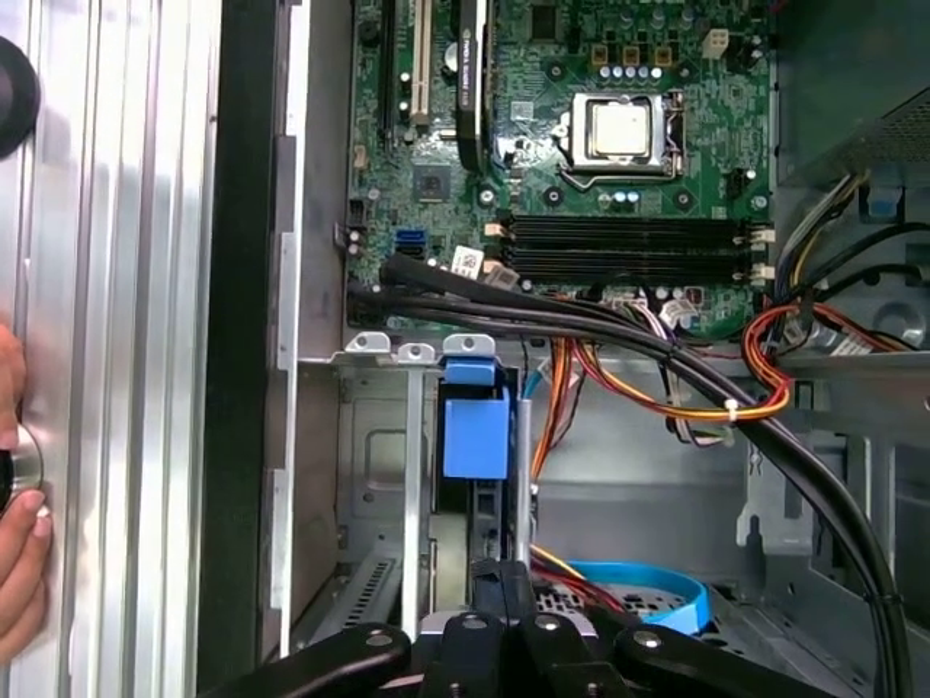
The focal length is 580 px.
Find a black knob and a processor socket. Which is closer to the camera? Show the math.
Black knob: pixel (26, 98), depth ≈ 36.1 cm
Processor socket: pixel (615, 137), depth ≈ 32.8 cm
Comparison: 32.8 < 36.1
Closer: processor socket
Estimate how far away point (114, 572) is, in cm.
35.5
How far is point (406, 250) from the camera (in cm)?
32.6
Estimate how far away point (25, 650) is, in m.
0.351
